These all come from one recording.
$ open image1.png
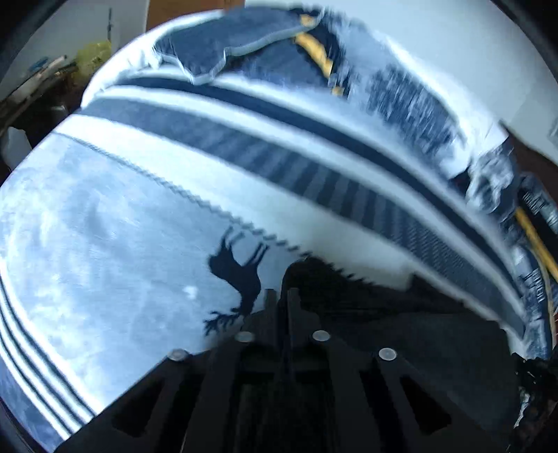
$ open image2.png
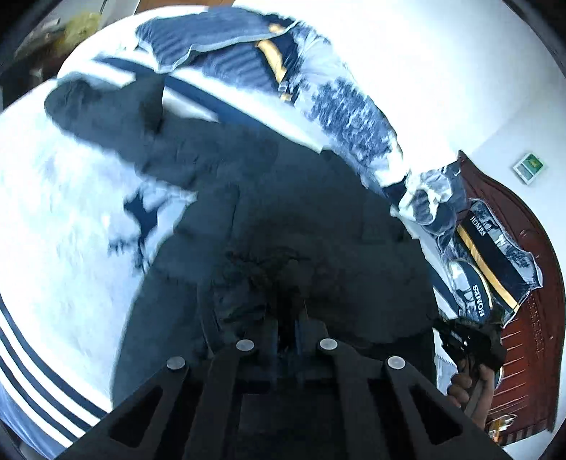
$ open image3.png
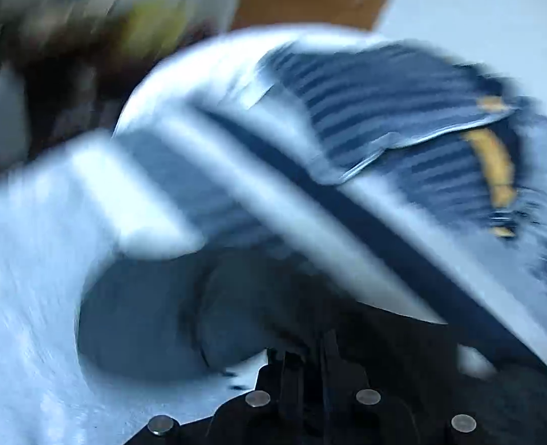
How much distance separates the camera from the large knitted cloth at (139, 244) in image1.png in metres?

From the lens, the large knitted cloth at (139, 244) in image1.png is about 0.181 metres away.

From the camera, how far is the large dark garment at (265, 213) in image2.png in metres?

Seen from the camera, the large dark garment at (265, 213) in image2.png lies at a depth of 0.270 metres.

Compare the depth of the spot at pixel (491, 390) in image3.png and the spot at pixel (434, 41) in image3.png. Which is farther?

Of the pair the spot at pixel (491, 390) in image3.png and the spot at pixel (434, 41) in image3.png, the one farther out is the spot at pixel (434, 41) in image3.png.

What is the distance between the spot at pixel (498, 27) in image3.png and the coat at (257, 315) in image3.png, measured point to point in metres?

The actual distance between the spot at pixel (498, 27) in image3.png and the coat at (257, 315) in image3.png is close to 1.737 metres.

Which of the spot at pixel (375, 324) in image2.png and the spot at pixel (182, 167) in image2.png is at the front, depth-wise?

Of the spot at pixel (375, 324) in image2.png and the spot at pixel (182, 167) in image2.png, the lower depth value goes to the spot at pixel (182, 167) in image2.png.

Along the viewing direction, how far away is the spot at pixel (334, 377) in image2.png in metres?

Seen from the camera, the spot at pixel (334, 377) in image2.png lies at a depth of 0.058 metres.

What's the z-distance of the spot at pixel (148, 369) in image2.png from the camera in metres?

In camera coordinates, the spot at pixel (148, 369) in image2.png has a depth of 0.126 metres.

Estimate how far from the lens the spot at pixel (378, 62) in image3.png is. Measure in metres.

The camera sees the spot at pixel (378, 62) in image3.png at a depth of 0.538 metres.

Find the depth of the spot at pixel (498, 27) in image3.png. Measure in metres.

The distance from the camera to the spot at pixel (498, 27) in image3.png is 1.008 metres.

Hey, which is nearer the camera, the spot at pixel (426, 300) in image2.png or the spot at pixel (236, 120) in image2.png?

The nearer to the camera, of the spot at pixel (426, 300) in image2.png and the spot at pixel (236, 120) in image2.png, is the spot at pixel (426, 300) in image2.png.

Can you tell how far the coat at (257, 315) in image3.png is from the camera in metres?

Looking through the camera, the coat at (257, 315) in image3.png is about 0.156 metres away.

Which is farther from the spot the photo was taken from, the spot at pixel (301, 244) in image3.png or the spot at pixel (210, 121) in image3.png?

Between the spot at pixel (301, 244) in image3.png and the spot at pixel (210, 121) in image3.png, the object deeper in the scene is the spot at pixel (210, 121) in image3.png.

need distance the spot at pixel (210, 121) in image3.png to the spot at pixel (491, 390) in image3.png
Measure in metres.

The 3D distance between the spot at pixel (210, 121) in image3.png and the spot at pixel (491, 390) in image3.png comes to 0.574 metres.

